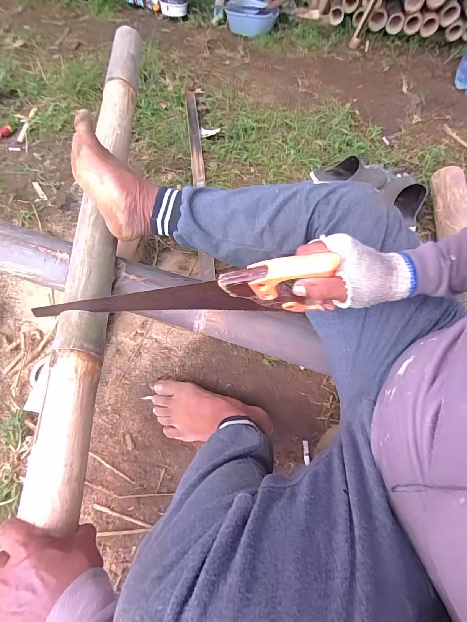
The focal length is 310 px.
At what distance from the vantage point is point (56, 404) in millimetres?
403

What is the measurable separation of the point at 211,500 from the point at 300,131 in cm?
120.3

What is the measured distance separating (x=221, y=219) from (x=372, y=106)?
1.115 m

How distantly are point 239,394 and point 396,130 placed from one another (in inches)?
46.95

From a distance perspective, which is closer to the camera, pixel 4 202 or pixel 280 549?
pixel 280 549

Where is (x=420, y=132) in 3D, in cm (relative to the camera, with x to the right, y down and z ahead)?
(70.6, -68.0, 119.6)

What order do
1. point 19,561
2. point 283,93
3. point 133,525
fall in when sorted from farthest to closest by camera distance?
point 283,93
point 133,525
point 19,561

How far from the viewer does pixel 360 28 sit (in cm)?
138.1

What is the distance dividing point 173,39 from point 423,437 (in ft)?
5.441

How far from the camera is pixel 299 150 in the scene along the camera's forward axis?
1.074 m

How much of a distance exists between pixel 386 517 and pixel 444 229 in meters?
0.816

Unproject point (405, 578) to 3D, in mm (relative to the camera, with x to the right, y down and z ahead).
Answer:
(124, 195, 232)

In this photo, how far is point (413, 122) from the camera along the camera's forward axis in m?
1.210

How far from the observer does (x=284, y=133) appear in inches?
43.13

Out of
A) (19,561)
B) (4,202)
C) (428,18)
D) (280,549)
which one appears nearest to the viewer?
(280,549)

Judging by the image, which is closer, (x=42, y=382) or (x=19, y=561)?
(x=19, y=561)

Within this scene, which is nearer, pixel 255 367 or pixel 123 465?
pixel 123 465

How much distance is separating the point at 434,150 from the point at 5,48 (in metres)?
1.773

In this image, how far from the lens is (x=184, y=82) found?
1.133 meters

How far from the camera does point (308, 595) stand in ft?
0.614

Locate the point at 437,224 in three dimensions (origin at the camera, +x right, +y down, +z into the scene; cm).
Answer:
(55.6, -23.8, 86.6)

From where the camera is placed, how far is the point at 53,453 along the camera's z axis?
0.379 metres

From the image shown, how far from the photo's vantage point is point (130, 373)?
611 mm
